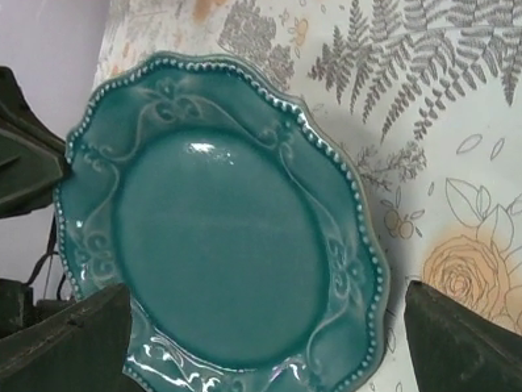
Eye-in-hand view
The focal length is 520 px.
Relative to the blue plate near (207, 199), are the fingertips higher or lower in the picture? lower
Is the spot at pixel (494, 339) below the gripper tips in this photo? yes
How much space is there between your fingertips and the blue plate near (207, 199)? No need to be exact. 12 cm
